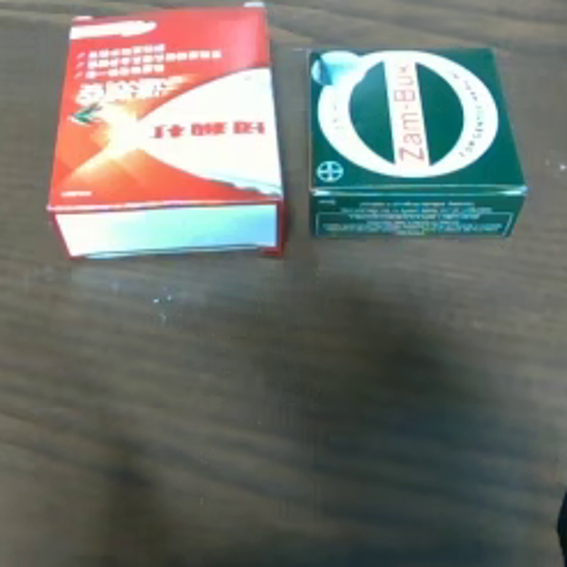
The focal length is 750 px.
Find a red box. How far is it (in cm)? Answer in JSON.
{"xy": [169, 185], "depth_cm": 22.6}
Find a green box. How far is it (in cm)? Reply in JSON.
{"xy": [416, 162], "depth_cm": 22.6}
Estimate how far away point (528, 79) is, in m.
0.274
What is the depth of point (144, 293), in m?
0.238
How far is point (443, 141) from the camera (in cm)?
22.9
